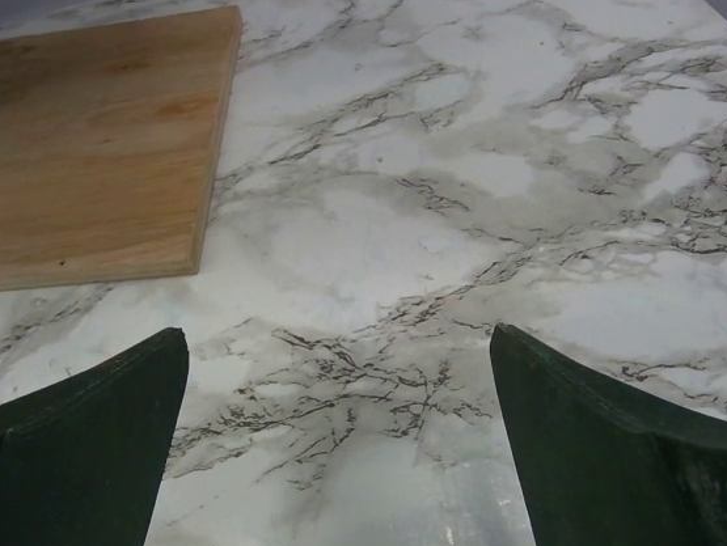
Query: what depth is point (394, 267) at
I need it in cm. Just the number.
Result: 24.2
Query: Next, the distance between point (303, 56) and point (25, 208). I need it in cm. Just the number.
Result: 19.3
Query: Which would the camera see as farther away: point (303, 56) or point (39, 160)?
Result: point (303, 56)
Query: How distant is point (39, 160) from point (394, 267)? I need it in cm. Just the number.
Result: 22.1
